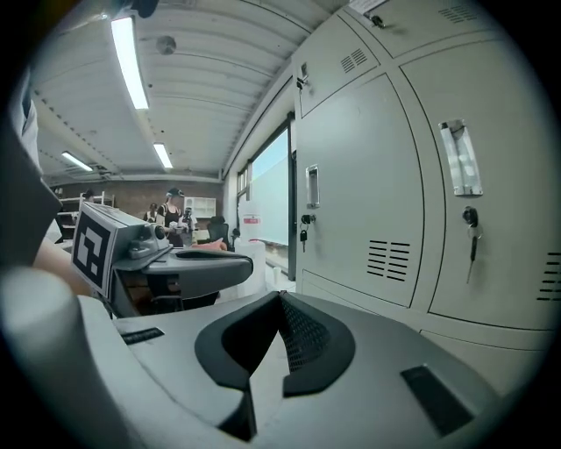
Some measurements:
What's nearer the camera in this picture, the point at column 217, row 160 or the point at column 213, row 234?

The point at column 213, row 234.

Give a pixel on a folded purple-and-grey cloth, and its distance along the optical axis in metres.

Not in view.

